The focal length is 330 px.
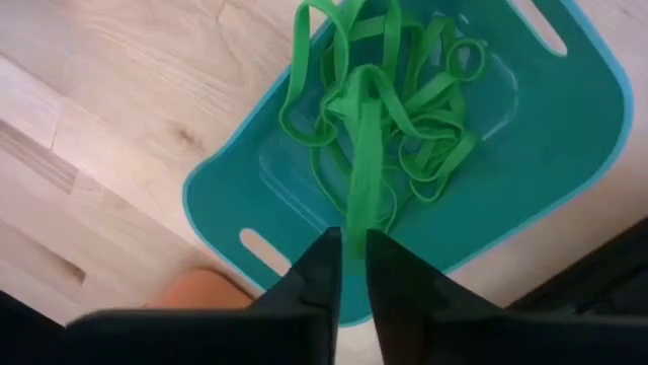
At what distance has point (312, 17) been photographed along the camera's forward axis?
0.156 m

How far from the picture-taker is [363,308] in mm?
155

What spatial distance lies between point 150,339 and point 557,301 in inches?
8.39

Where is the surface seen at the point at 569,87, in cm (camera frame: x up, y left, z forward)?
(3.4, -8.6, 11.4)

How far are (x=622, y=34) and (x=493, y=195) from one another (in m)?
0.086

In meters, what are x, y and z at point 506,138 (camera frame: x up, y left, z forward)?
(0.021, -0.084, 0.149)

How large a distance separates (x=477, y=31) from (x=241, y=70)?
11.5 cm

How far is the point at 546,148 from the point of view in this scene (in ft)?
0.414

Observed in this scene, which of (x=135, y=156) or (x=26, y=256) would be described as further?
(x=26, y=256)

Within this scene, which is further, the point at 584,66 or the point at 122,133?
the point at 122,133

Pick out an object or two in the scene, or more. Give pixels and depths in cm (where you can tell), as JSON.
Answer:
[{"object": "green band", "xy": [361, 173]}, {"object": "teal basket", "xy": [567, 152], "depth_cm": 11.7}]

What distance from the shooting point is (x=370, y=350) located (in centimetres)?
24.6

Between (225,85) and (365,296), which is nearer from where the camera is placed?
(365,296)

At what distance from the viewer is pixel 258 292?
0.239 meters

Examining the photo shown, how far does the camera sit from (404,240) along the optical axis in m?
0.167

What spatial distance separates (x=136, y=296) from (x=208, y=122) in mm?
176

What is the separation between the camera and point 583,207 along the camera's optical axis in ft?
0.555

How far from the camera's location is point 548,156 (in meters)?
0.124
